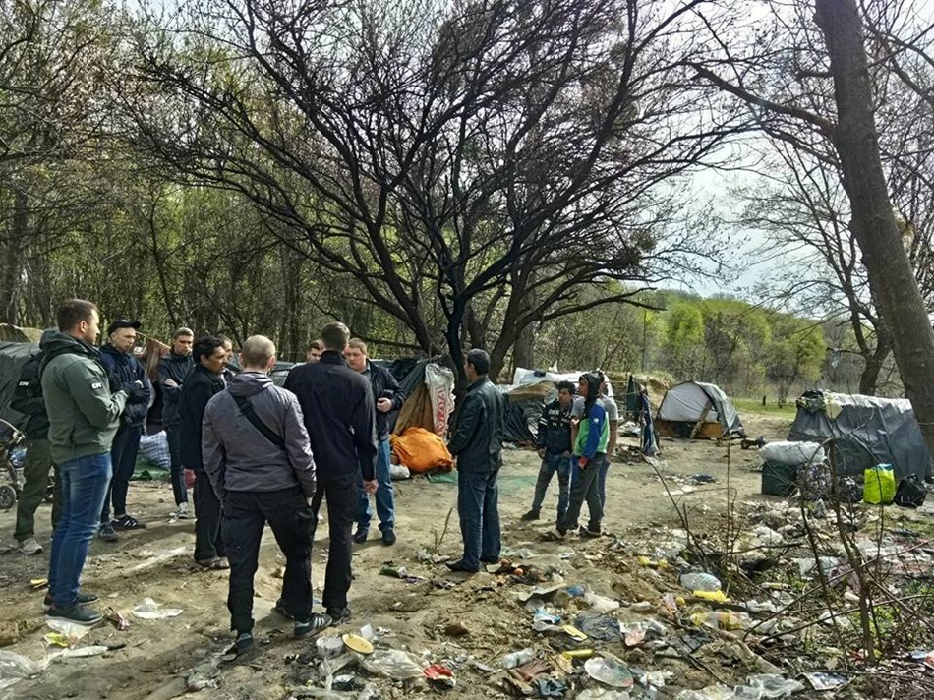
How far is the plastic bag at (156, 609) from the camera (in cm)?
422.7
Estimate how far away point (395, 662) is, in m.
3.56
